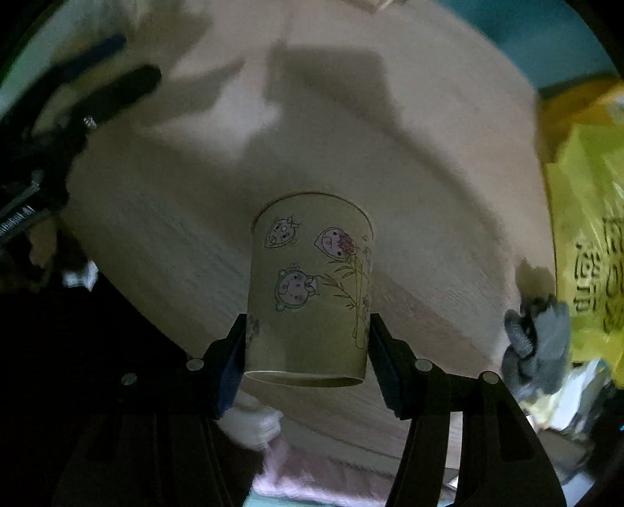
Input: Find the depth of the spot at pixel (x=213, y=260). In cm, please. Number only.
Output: 16.9
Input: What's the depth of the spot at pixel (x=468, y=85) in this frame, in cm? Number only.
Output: 17.8
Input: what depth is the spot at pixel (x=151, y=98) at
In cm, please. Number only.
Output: 15.6
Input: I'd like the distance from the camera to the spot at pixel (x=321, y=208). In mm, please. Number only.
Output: 104
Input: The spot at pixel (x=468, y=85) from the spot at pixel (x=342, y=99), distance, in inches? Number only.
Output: 6.7
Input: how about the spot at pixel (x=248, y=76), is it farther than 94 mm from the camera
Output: Yep.
